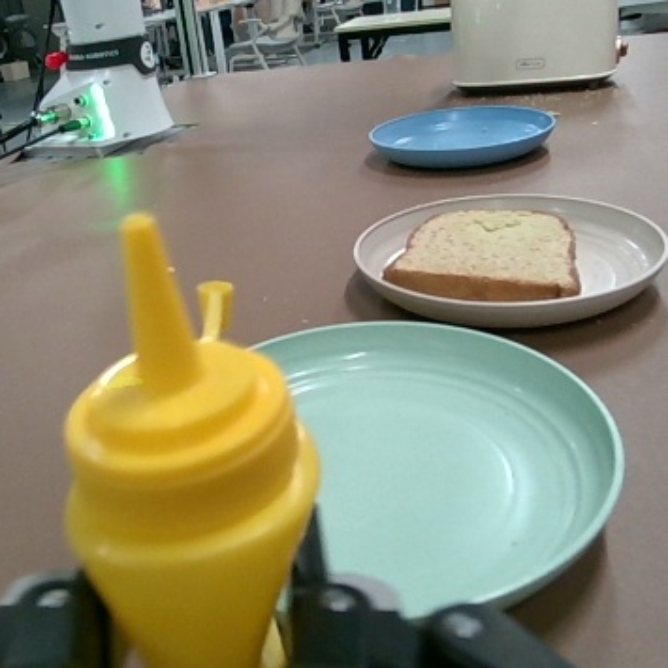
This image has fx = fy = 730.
In this image, how far are the gripper's fingertips from the bottle at [190, 501]?
It measures 67 millimetres.
